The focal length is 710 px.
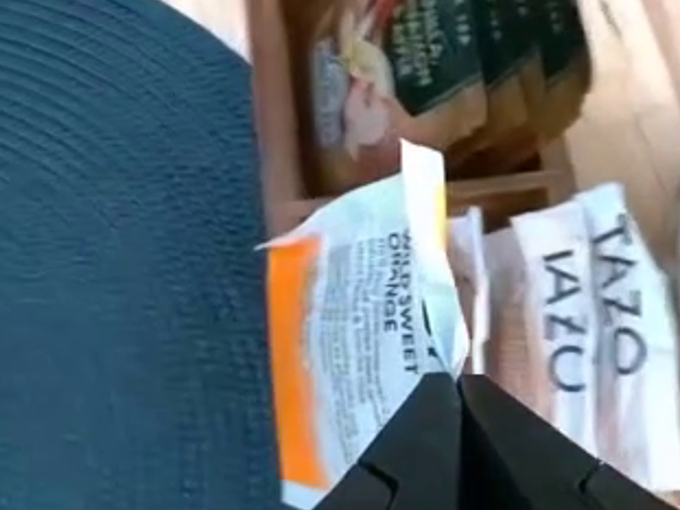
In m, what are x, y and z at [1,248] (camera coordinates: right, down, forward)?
(-0.109, -0.002, 0.237)

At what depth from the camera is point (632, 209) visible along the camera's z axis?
0.725 feet

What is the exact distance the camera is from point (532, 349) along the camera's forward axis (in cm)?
14.8

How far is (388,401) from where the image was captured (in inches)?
4.89

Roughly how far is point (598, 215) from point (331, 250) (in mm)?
58

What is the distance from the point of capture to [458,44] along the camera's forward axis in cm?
16.5

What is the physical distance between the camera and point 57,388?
22.5 centimetres

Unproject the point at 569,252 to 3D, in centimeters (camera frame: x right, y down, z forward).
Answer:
(5.0, 0.0, 15.0)

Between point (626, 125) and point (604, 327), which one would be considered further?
point (626, 125)

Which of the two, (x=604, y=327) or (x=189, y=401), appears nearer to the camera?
(x=604, y=327)

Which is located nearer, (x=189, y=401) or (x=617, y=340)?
(x=617, y=340)

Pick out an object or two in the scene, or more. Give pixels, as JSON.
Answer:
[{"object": "orange band", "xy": [294, 366]}]

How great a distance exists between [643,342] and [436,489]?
0.293 ft

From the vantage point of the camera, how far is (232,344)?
0.222 meters

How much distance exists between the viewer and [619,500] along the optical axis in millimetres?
63

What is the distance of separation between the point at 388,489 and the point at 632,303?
0.094 metres

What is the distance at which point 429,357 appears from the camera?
115mm

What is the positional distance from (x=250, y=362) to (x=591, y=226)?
0.379 ft
